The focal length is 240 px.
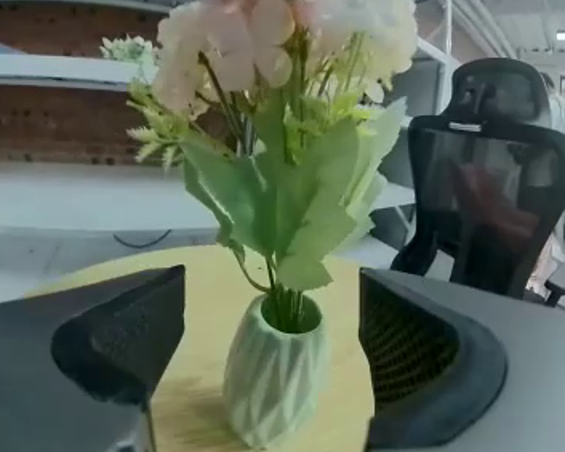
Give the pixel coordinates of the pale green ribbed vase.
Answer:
[277,374]

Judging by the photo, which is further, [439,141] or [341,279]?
[439,141]

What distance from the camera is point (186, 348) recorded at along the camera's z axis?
24.2 cm

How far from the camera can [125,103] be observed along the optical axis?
97.6cm

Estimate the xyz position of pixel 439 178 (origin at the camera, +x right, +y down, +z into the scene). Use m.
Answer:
(0.467, -0.117, 0.649)

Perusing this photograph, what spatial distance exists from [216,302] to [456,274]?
25.46 inches

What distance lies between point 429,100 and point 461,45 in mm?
2090

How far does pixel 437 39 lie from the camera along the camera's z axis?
1.07 m

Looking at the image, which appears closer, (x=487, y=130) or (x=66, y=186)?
(x=487, y=130)

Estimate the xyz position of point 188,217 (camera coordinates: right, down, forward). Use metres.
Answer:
(-0.307, -0.020, 0.769)

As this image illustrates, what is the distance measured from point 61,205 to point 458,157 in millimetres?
1200

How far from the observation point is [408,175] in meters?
1.54

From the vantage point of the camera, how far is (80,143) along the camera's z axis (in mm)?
958

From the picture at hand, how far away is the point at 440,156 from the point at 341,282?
0.52 metres

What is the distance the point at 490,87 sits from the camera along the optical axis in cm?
43.0

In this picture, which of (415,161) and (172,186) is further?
(172,186)

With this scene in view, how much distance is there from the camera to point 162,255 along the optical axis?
0.35 metres

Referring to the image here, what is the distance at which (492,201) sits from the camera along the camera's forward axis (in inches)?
20.22
